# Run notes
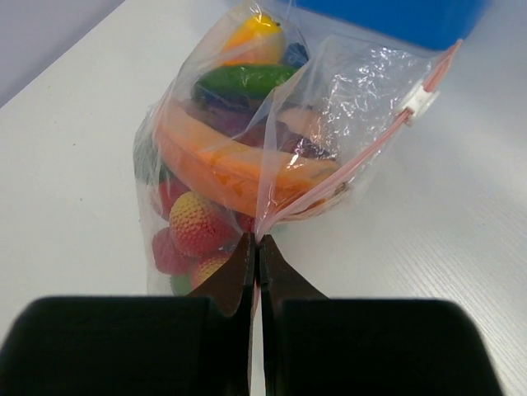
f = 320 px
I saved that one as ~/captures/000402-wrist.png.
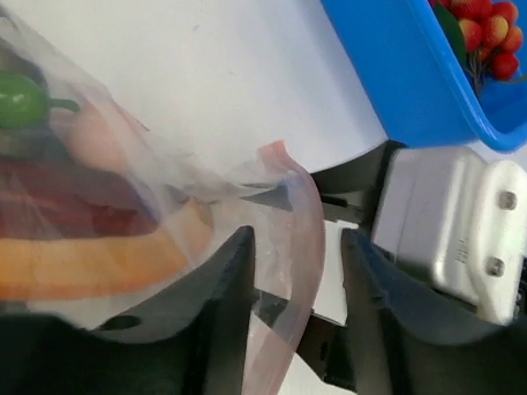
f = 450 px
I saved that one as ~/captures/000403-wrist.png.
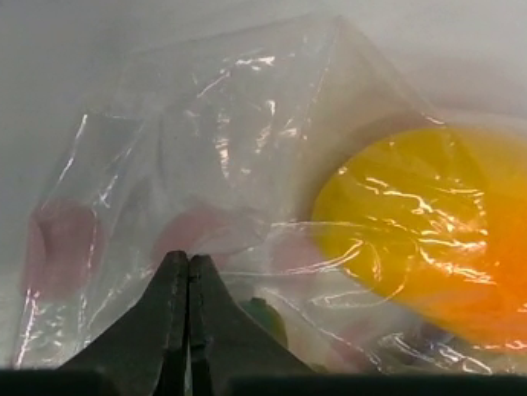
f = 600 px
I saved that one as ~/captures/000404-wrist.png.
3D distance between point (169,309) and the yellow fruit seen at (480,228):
10.9 cm
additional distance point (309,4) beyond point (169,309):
5.2 cm
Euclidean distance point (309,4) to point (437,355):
14.0 cm
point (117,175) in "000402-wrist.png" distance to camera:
41.5 cm
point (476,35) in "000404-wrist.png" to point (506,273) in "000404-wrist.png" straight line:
7.5 cm
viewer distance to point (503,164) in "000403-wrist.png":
12.4 cm
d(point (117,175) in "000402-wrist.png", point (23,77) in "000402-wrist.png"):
30.2 cm
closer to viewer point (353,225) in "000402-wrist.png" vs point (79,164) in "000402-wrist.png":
point (353,225) in "000402-wrist.png"
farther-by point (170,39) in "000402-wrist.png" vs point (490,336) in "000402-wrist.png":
21.2 cm
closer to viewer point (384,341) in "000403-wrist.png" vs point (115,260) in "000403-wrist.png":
point (384,341) in "000403-wrist.png"
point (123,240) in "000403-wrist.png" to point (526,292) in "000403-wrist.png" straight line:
24.7 cm
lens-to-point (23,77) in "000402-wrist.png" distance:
53.4 cm
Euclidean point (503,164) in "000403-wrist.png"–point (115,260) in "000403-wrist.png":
25.7 cm
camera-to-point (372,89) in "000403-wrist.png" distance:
47.0 cm
